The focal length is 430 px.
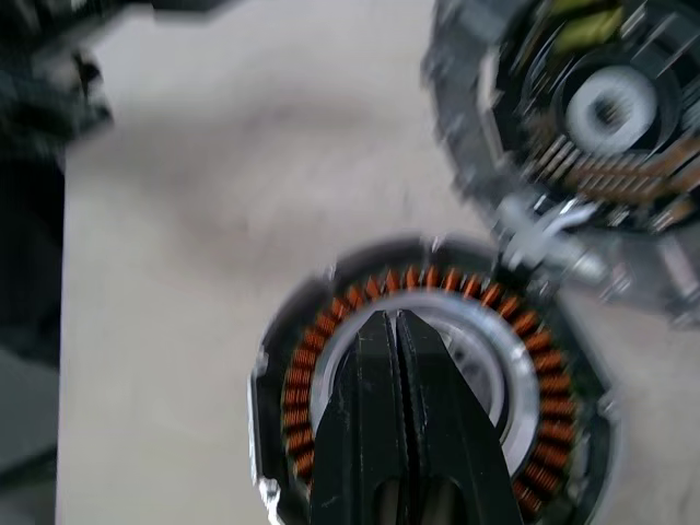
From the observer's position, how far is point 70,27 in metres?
0.149

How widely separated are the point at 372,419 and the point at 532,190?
7.2 cm

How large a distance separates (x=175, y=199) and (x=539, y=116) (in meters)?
0.161

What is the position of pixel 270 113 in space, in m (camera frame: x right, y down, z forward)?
(-0.038, -0.077, 0.224)

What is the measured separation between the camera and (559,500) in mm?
94

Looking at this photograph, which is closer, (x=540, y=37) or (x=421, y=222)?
(x=540, y=37)

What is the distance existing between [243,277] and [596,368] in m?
0.121

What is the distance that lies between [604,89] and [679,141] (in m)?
0.017

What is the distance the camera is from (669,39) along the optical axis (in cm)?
7.5

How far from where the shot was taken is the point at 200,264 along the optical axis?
177mm

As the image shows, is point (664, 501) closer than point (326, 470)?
No

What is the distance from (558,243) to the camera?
104 millimetres

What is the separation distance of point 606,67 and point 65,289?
0.204 meters

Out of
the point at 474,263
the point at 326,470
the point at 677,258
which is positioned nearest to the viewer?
the point at 326,470

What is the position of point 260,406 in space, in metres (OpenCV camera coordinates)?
(-0.021, 0.037, 0.111)

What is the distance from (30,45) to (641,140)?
0.183 meters

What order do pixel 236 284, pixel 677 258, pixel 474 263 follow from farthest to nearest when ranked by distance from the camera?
pixel 236 284 → pixel 474 263 → pixel 677 258

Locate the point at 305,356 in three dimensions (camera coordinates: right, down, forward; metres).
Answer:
(-0.011, 0.026, 0.121)

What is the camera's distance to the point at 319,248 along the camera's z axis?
16.8cm

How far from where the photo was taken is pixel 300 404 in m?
0.114

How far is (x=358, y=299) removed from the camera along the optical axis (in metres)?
0.126

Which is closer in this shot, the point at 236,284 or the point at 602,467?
the point at 602,467

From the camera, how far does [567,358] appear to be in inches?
4.16
